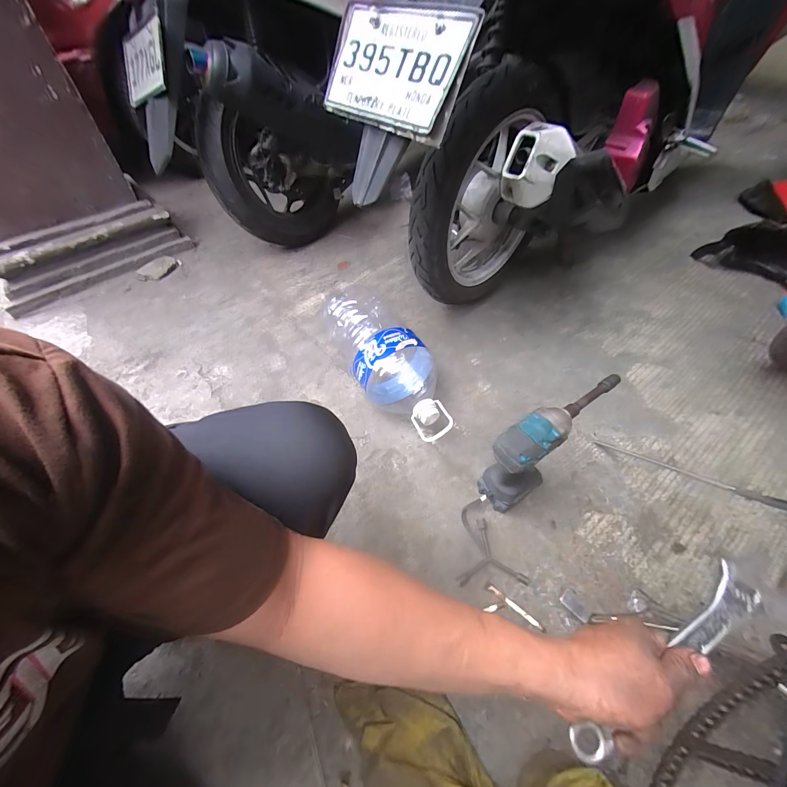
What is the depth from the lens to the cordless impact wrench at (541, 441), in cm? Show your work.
Opposite edges: (610, 375), (504, 513)
Real span parallel to the image plane ≈ 31.7 cm
Apparent span = sqrt((610 - 504)^2 + (513 - 375)^2) = 174 px
Focal length ≈ 330 px
Depth = focal length * real span / apparent span = 330 * 31.7 / 174 = 60.1 cm
